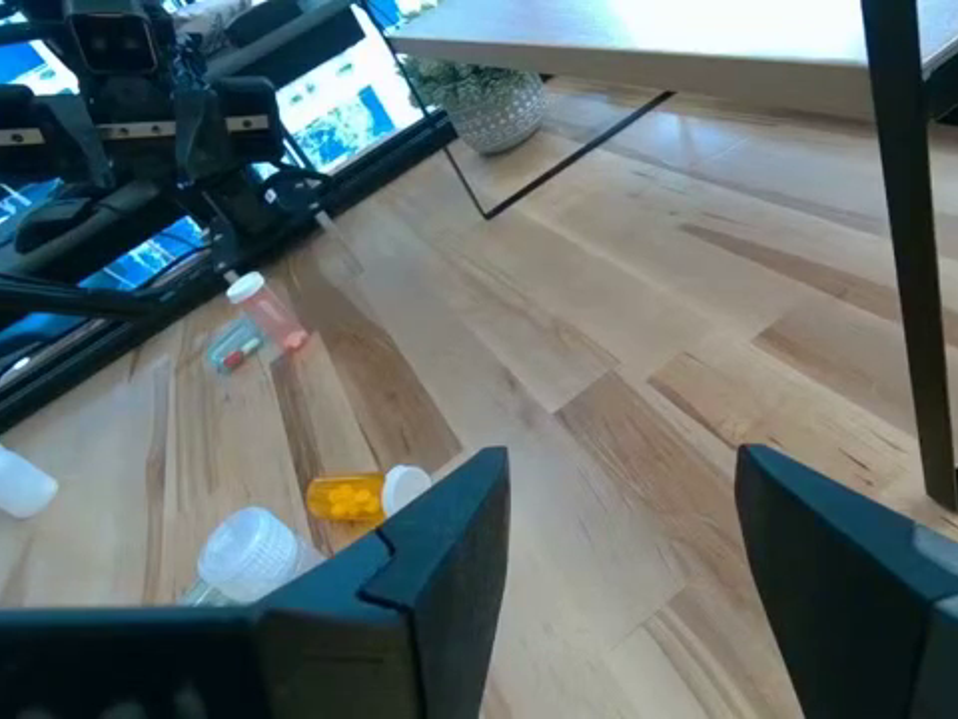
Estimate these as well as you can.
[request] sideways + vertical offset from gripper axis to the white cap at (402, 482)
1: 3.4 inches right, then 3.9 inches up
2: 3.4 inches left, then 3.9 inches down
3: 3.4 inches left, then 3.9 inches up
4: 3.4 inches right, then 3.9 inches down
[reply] 2
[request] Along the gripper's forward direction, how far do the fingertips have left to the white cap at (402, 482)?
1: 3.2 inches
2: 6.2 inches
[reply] 2
